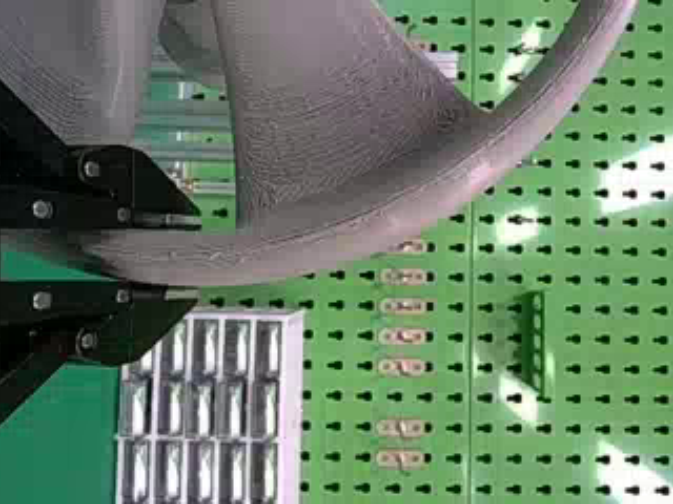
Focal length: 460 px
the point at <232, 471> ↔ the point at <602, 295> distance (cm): 58.6
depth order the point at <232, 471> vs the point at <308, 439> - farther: point at <308, 439>
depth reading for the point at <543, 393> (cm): 61.3
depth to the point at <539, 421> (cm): 66.4
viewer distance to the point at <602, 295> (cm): 66.9
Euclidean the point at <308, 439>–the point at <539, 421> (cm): 35.5
